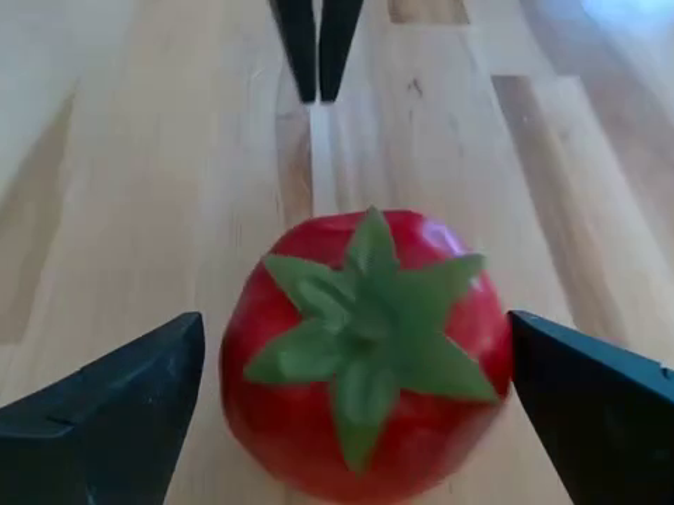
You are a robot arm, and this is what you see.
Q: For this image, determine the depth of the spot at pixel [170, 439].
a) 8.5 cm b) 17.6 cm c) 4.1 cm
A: a) 8.5 cm
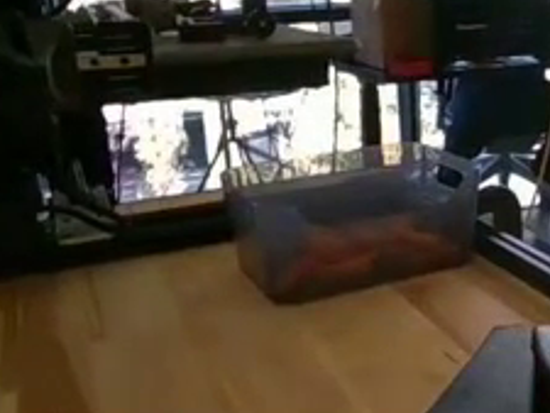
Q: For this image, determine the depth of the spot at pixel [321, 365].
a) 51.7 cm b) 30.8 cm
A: a) 51.7 cm
